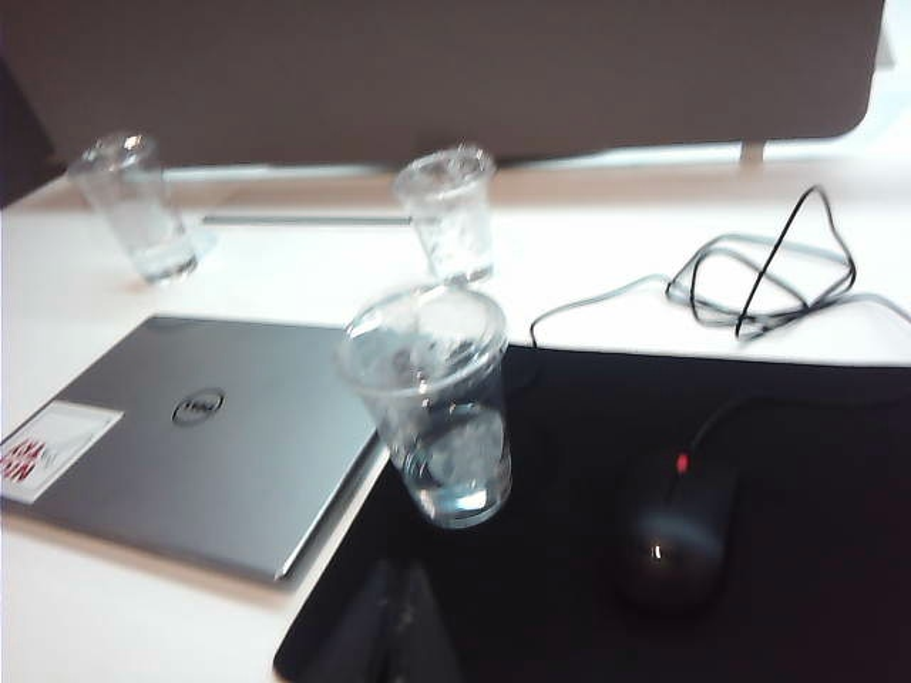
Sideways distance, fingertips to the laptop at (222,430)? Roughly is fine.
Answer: Best guess: 0.18 m to the left.
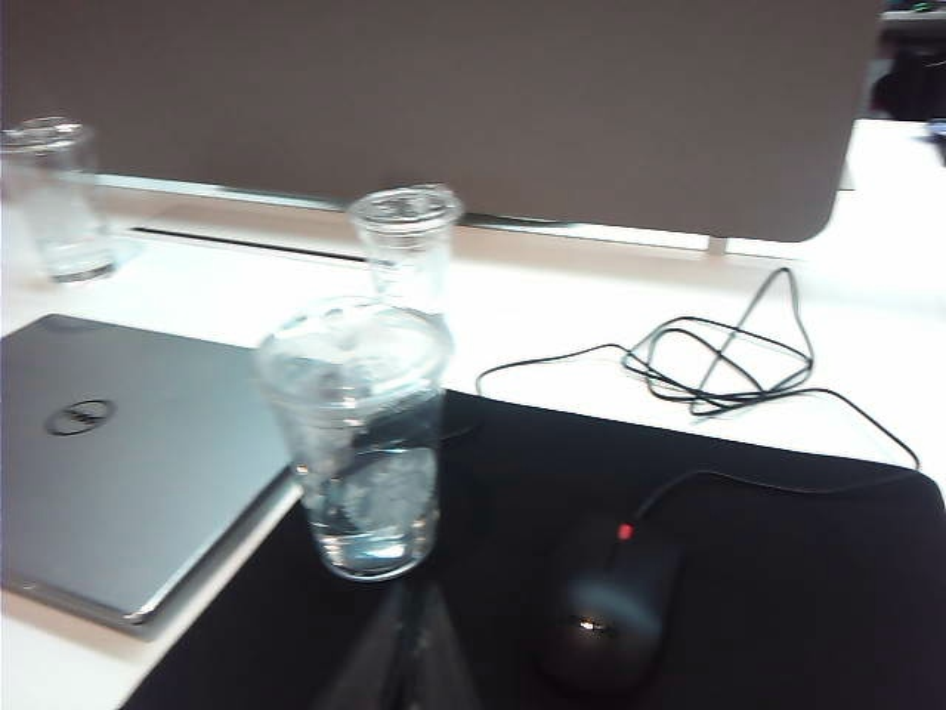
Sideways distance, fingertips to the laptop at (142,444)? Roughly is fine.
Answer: Best guess: 0.21 m to the left.
